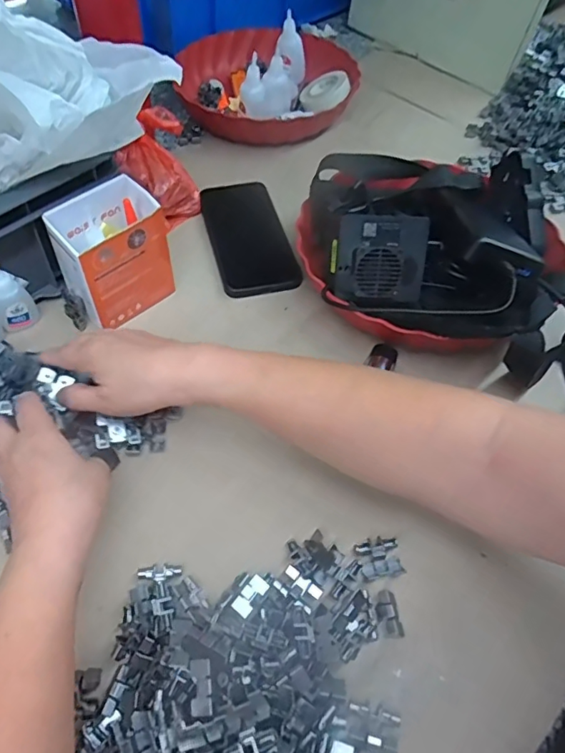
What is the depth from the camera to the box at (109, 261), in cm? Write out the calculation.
Opposite edges: (86, 191), (146, 310)
Real span across the view ≈ 12.2 cm
Span in pixels = sqrt((146 - 86)^2 + (310 - 191)^2) = 133 px
Focal length ≈ 500 px
Depth = focal length * real span / span in pixels = 500 * 12.2 / 133 = 45.9 cm
